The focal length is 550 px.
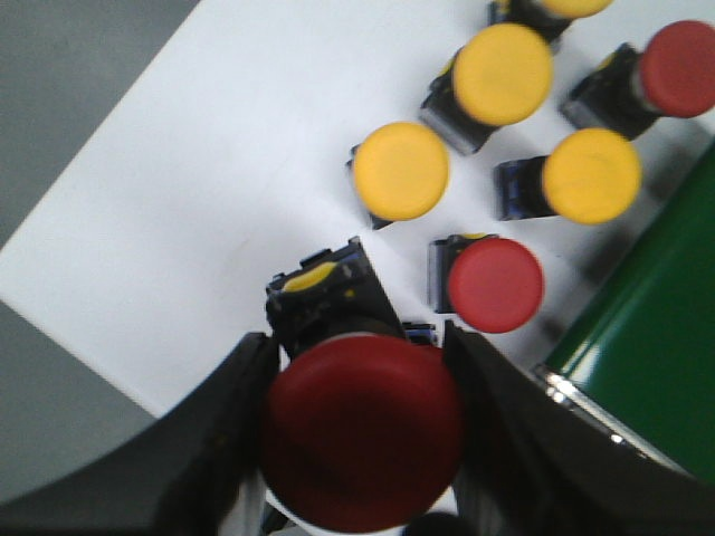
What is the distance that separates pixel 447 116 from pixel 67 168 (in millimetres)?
190

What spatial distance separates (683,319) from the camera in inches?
8.86

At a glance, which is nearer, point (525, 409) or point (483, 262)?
point (525, 409)

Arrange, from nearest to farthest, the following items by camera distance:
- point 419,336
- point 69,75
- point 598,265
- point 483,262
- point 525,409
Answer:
1. point 525,409
2. point 483,262
3. point 419,336
4. point 598,265
5. point 69,75

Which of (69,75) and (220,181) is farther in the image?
(69,75)

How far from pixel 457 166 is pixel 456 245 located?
0.057 metres

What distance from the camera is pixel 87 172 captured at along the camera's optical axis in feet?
0.913

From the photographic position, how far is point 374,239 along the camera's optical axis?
288 millimetres

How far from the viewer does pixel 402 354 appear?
100 mm

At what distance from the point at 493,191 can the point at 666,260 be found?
0.303 ft

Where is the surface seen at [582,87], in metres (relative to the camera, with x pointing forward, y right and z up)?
(0.266, 0.108, 0.075)

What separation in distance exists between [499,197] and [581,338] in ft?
0.281

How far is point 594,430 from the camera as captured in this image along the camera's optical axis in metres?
0.080

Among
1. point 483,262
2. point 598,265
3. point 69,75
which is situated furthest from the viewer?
point 69,75

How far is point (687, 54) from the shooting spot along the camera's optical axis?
216mm

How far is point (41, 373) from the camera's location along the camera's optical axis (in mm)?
1096

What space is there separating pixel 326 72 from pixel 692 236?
185mm

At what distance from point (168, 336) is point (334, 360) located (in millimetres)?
209

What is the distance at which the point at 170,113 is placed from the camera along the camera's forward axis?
0.281 m

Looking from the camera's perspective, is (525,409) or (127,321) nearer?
(525,409)

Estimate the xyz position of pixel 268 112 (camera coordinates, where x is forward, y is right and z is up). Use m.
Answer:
(0.284, -0.046, 0.068)

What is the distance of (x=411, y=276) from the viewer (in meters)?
0.290

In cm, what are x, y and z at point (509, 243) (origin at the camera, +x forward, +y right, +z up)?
(21.6, 6.0, 0.0)
